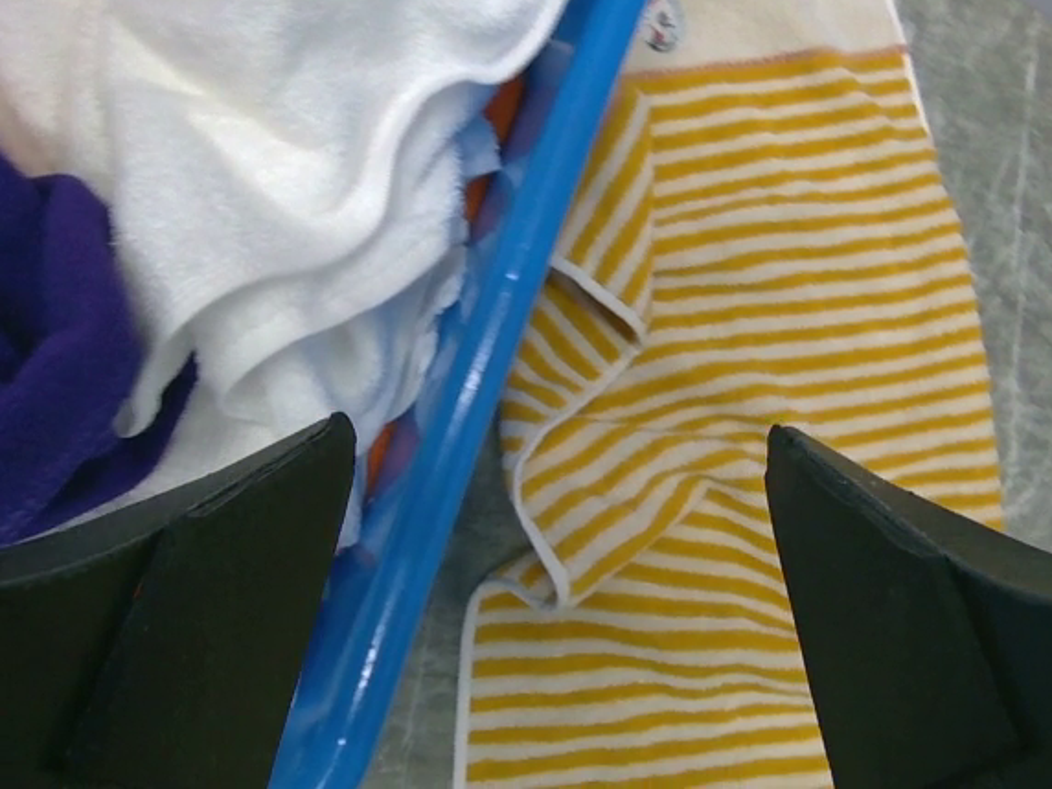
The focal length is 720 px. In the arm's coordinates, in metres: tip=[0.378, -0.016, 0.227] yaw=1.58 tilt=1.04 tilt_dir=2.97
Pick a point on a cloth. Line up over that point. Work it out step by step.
Cloth: pixel (70, 355)
Going straight down, the gripper lands at: (486, 439)
Offset right in the picture ≈ -0.100 m
Offset up in the picture ≈ 0.016 m
Picture right, in the arm's axes = (cos(yaw), sin(yaw)) = (cos(1.58), sin(1.58)) = (-0.009, 1.000)
Picture up, in the arm's axes = (-sin(yaw), cos(yaw)) = (-1.000, -0.009)
Move = offset right × picture right + offset up × picture up = -0.100 × (-0.009, 1.000) + 0.016 × (-1.000, -0.009) = (-0.015, -0.100) m
New position = tip + move = (0.378, -0.016) + (-0.015, -0.100) = (0.363, -0.116) m
Length of the move = √((-0.015)² + (-0.100)²) = 0.101 m
Lined up to begin with (within 0.02 m)? 0.101 ≥ 0.02, so no
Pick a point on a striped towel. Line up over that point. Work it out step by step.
Striped towel: pixel (762, 263)
Going straight down, the gripper lands at: (486, 439)
Offset right in the picture ≈ 0.170 m
Offset up in the picture ≈ 0.100 m
Picture right, in the arm's axes = (cos(yaw), sin(yaw)) = (cos(1.58), sin(1.58)) = (-0.009, 1.000)
Picture up, in the arm's axes = (-sin(yaw), cos(yaw)) = (-1.000, -0.009)
Move = offset right × picture right + offset up × picture up = 0.170 × (-0.009, 1.000) + 0.100 × (-1.000, -0.009) = (-0.102, 0.169) m
New position = tip + move = (0.378, -0.016) + (-0.102, 0.169) = (0.276, 0.153) m
Length of the move = √((-0.102)² + 0.169²) = 0.197 m
Lined up to begin with (within 0.02 m)? 0.197 ≥ 0.02, so no
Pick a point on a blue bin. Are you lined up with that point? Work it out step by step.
Blue bin: pixel (377, 587)
Going straight down, the gripper lands at: (486, 439)
Offset right in the picture ≈ -0.032 m
Offset up in the picture ≈ -0.047 m
Picture right, in the arm's axes = (cos(yaw), sin(yaw)) = (cos(1.58), sin(1.58)) = (-0.009, 1.000)
Picture up, in the arm's axes = (-sin(yaw), cos(yaw)) = (-1.000, -0.009)
Move = offset right × picture right + offset up × picture up = -0.032 × (-0.009, 1.000) + (-0.047) × (-1.000, -0.009) = (0.047, -0.032) m
New position = tip + move = (0.378, -0.016) + (0.047, -0.032) = (0.425, -0.048) m
Length of the move = √(0.047² + (-0.032)²) = 0.057 m
Lined up (within 0.02 m)? 0.057 ≥ 0.02, so no
